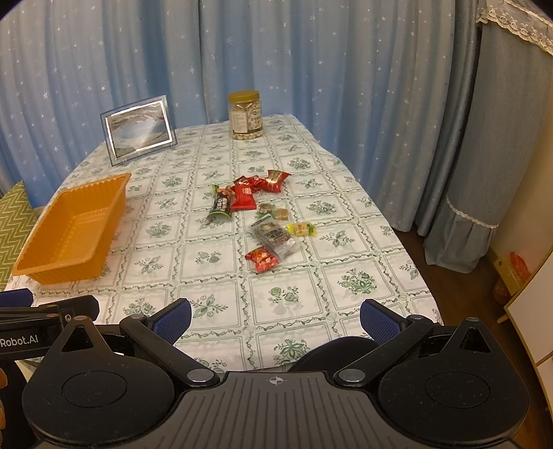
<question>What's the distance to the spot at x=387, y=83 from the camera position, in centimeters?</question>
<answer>93.7cm from the camera.</answer>
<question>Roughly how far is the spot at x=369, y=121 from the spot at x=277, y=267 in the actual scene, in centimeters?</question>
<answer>Approximately 91.7cm.</answer>
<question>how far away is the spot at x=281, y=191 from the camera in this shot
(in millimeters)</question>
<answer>Maybe 516mm.</answer>
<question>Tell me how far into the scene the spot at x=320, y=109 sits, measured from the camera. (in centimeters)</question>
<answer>Approximately 101.9cm.</answer>
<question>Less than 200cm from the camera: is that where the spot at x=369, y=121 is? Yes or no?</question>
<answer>Yes</answer>
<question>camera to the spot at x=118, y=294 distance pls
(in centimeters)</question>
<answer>Somewhere near 33.5cm.</answer>
